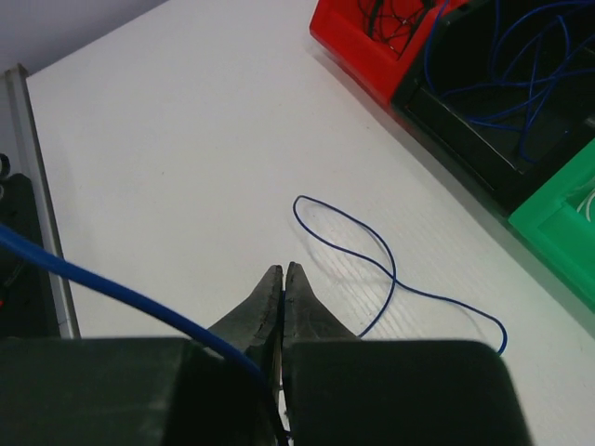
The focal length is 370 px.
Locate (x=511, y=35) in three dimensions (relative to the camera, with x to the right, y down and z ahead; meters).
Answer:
(0.155, -0.139, 0.265)

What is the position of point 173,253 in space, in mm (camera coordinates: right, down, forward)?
(-100, 22, 291)

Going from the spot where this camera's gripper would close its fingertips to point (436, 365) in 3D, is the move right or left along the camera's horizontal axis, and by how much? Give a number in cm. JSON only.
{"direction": "right", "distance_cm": 1.7}

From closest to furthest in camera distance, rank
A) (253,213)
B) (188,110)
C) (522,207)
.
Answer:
(522,207), (253,213), (188,110)

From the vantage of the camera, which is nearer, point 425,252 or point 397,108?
point 425,252

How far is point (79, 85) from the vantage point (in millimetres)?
415

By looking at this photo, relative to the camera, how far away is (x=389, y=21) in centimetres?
33.1

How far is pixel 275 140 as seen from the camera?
1.050ft

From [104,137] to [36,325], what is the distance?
0.189 metres

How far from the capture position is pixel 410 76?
258 mm

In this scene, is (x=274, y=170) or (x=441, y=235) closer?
(x=441, y=235)

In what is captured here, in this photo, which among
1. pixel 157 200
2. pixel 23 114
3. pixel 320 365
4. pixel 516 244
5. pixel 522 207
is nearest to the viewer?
pixel 320 365

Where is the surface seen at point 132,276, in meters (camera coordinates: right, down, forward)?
(-0.132, 0.040, 0.289)

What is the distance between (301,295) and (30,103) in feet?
1.565

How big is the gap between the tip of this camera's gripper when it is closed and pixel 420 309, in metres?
0.124

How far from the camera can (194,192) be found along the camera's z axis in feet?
1.027

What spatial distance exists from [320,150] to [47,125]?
1.010ft

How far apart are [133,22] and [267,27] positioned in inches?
7.39

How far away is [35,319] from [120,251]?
0.078 metres

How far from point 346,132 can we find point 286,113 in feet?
0.197

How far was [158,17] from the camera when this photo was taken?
0.445 meters

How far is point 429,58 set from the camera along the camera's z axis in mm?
247

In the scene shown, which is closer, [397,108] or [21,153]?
[397,108]

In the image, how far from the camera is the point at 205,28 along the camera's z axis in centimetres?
41.4

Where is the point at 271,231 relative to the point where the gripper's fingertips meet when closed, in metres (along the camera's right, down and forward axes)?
(-0.016, -0.014, 0.132)

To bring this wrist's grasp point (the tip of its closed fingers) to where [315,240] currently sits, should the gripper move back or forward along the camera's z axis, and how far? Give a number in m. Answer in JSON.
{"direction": "forward", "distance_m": 0.122}

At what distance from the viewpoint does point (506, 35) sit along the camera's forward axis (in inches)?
9.88
